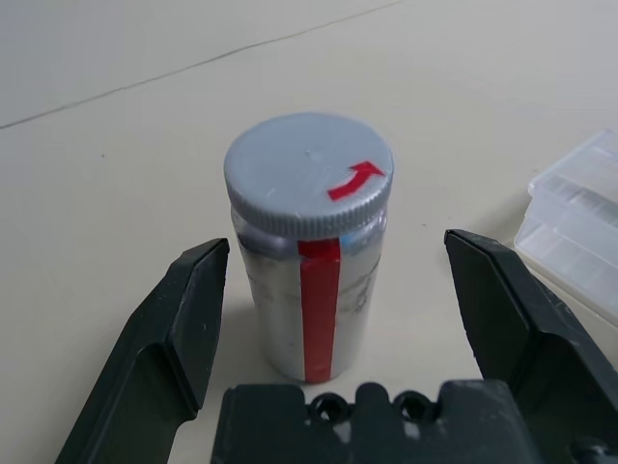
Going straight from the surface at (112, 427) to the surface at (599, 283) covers 25.2 centimeters.
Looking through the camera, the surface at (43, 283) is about 20.2 centimeters away.
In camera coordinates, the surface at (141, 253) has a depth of 21.8 centimeters.
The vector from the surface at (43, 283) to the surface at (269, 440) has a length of 19.9 centimeters.
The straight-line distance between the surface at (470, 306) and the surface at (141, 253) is 18.1 centimeters.
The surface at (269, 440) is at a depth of 5.6 centimeters.
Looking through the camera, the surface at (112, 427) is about 6.4 centimeters away.
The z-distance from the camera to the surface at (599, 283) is 21.8 centimeters.
